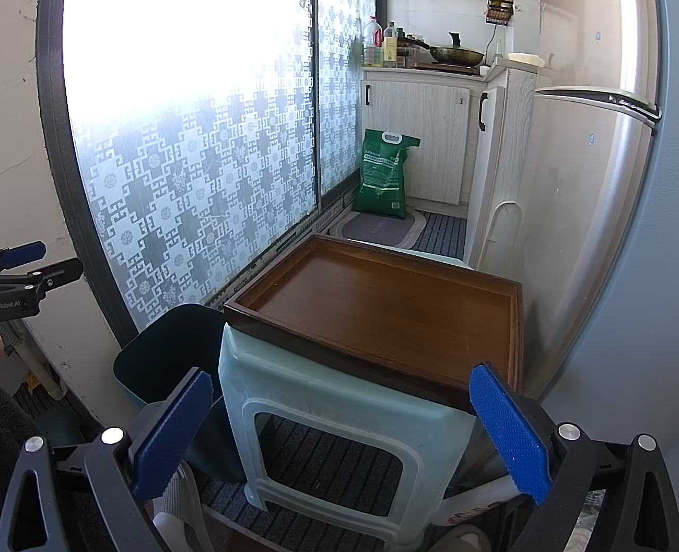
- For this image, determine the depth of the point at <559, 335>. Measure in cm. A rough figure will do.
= 26
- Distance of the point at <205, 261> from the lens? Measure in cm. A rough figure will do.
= 76
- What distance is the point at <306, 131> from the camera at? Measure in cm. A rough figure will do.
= 107
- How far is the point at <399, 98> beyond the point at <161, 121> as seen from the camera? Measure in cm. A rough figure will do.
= 83
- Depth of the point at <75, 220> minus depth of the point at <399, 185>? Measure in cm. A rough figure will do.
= -110
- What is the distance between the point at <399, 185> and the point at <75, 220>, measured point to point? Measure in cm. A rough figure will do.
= 136
